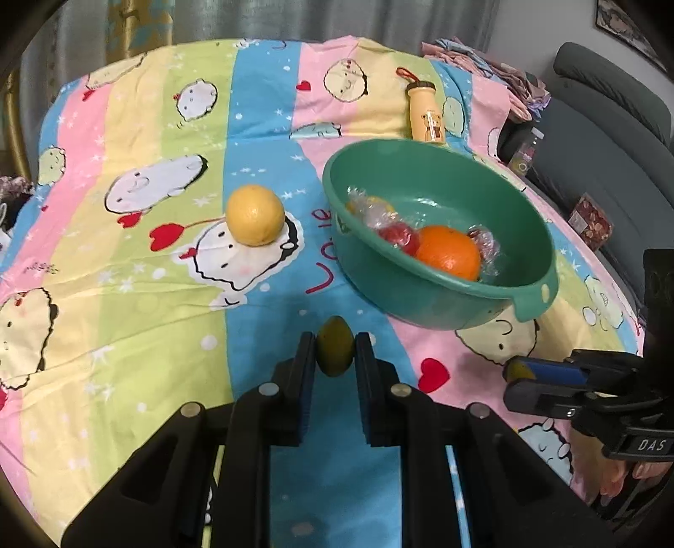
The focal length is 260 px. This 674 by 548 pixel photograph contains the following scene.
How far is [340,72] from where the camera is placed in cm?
37.2

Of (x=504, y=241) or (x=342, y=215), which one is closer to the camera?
(x=342, y=215)

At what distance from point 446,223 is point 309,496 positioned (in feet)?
0.941

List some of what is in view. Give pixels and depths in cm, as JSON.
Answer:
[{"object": "bedsheet", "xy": [148, 295], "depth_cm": 17.2}, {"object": "basin", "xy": [437, 291], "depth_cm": 13.5}, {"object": "round fruit", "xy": [255, 214], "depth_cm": 20.1}, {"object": "bottle", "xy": [425, 114], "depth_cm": 41.5}, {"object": "small fruit", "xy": [333, 351], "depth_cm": 11.1}]

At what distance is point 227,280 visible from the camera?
19.4 centimetres

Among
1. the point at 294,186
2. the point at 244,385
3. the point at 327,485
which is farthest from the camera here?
the point at 294,186

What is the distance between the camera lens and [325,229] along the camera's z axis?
0.249 metres

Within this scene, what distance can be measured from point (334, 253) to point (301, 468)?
174 millimetres

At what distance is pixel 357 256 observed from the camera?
163 mm

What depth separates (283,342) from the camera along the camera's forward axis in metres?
0.169

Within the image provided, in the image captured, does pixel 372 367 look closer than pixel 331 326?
Yes

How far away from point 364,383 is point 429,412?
0.026 m

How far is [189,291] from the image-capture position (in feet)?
0.597

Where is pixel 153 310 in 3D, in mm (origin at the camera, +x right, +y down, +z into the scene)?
(-146, 27, 165)

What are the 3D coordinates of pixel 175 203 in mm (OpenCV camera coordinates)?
(-191, -85, 252)

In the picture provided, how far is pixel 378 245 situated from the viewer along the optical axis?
134mm

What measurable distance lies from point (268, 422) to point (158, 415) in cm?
11.6

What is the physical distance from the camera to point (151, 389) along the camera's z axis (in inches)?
5.02
